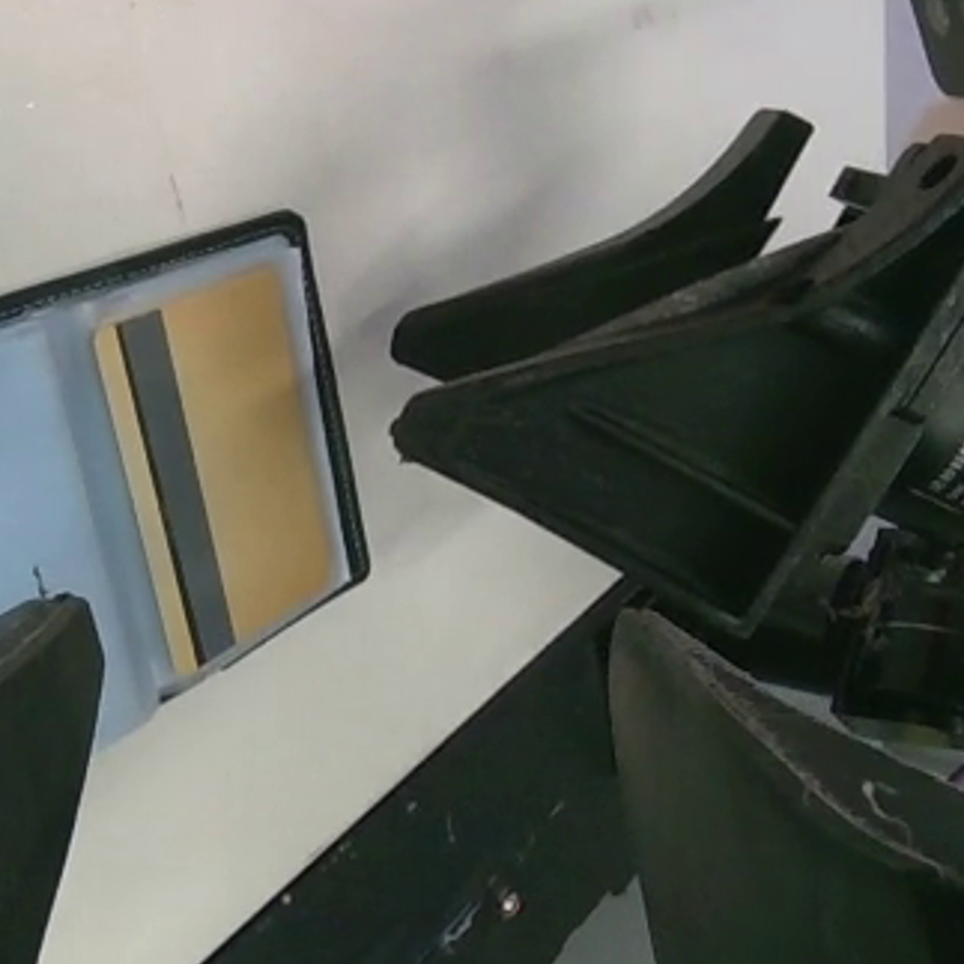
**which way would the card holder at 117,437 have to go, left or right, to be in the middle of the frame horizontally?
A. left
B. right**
B. right

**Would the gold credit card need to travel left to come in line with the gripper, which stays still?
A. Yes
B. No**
B. No

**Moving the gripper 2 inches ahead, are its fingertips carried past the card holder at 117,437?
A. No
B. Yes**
A. No

